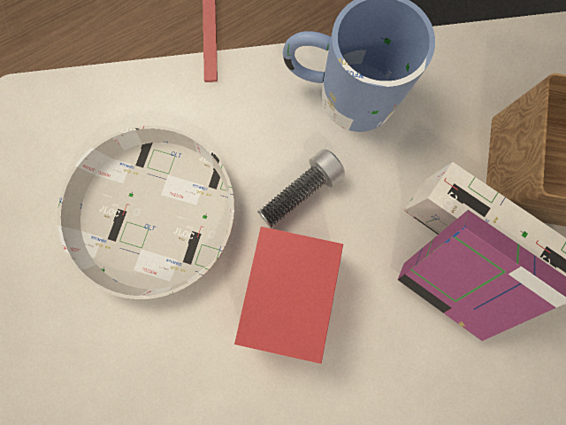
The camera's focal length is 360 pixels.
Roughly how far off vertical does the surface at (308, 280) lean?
~90 degrees.
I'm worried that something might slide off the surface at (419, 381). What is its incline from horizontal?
~0 degrees.
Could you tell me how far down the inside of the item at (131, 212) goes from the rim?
~0.021 meters.
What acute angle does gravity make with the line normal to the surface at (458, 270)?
~55 degrees.
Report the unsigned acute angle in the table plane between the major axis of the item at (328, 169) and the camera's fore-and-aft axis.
~49 degrees.
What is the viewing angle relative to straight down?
~10 degrees.
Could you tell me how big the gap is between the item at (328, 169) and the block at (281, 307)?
~0.005 meters.
